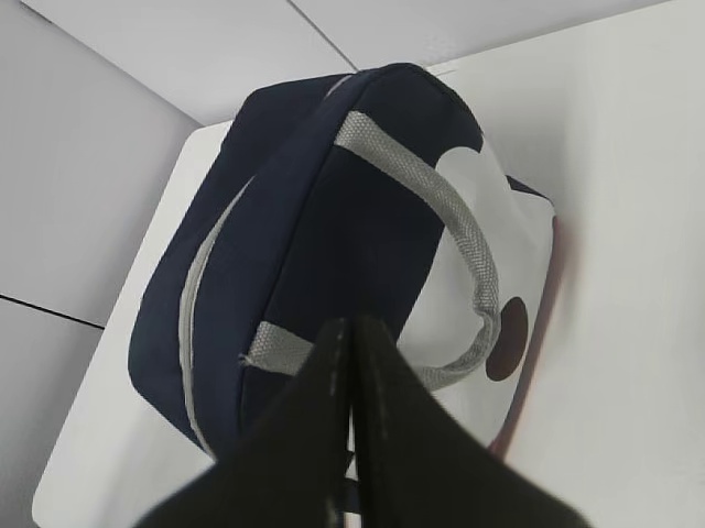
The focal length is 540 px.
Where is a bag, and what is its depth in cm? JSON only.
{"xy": [356, 195], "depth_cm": 26.7}
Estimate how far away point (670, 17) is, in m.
0.41
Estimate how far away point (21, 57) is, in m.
0.76
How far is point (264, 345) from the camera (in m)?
0.24
